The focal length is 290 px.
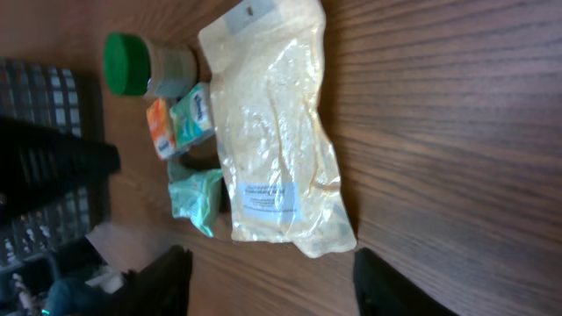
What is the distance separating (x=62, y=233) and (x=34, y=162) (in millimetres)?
505

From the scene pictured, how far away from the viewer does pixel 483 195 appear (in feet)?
0.56

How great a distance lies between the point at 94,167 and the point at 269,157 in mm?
129

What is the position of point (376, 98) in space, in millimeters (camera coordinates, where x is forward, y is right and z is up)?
(207, 71, 42)

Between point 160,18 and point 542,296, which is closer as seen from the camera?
point 542,296

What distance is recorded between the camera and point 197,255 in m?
0.41

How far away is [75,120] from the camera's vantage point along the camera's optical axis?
54.1cm

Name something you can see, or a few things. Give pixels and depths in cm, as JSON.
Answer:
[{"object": "green-lidded jar", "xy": [144, 64], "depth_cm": 29.2}]

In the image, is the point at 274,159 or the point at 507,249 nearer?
the point at 507,249

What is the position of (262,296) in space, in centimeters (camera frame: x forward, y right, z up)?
(32.2, -1.9, -15.8)

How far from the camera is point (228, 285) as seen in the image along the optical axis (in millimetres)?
364

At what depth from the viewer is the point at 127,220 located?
56.9 centimetres

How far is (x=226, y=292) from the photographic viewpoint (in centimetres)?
36.7

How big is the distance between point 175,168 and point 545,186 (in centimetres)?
35.5

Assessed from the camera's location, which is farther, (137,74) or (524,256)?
(137,74)

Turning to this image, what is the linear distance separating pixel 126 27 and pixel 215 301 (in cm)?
44.7

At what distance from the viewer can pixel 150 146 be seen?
45.7 cm

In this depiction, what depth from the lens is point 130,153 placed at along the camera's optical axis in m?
0.52
